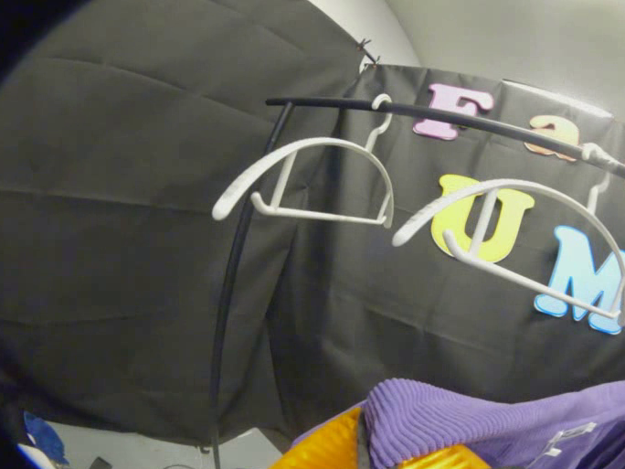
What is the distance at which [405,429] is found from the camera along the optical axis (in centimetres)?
8.3

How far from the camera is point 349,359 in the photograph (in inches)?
33.88

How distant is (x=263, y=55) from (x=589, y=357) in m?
1.591

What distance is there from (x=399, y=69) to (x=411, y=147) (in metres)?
0.585

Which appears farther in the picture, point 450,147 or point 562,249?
point 450,147

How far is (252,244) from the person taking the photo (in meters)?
0.978

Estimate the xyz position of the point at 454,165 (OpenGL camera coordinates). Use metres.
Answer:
(0.511, 0.301, -0.961)

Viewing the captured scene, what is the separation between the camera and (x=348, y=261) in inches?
38.13

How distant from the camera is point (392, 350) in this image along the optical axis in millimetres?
803

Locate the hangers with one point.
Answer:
(323, 181)

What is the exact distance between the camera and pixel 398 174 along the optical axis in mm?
1037

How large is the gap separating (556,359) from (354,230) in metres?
0.832

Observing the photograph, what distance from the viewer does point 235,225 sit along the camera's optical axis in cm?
94.6

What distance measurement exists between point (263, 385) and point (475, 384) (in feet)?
2.533

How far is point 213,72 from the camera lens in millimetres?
761

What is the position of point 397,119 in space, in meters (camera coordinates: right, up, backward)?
(0.336, 0.568, -1.123)

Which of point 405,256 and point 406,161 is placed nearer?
point 405,256

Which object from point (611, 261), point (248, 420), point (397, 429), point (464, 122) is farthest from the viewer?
point (248, 420)
